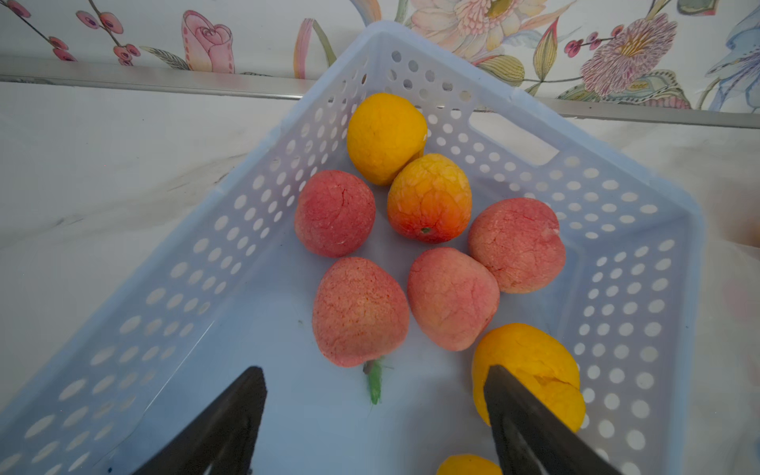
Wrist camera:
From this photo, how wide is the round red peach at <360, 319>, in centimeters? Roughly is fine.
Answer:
About 5 centimeters.
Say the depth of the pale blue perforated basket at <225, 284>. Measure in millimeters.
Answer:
About 176 millimeters.
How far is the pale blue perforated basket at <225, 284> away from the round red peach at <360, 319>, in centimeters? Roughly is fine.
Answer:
About 10 centimeters.
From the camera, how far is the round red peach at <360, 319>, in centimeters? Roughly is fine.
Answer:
About 14 centimeters.
